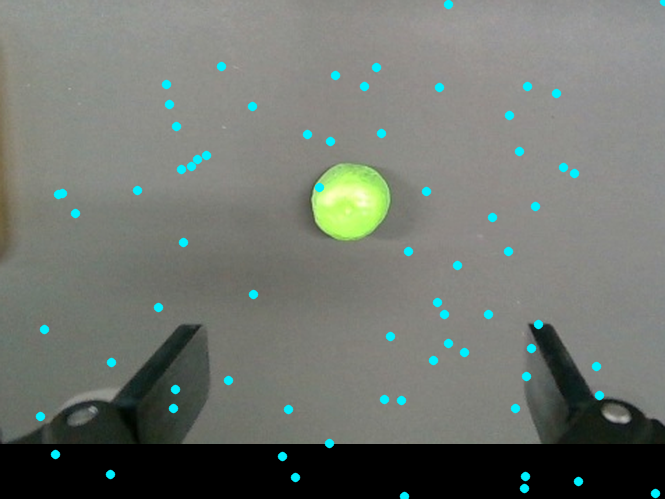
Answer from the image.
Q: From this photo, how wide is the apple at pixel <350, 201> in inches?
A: 3.0
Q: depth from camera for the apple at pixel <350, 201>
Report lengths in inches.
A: 19.5
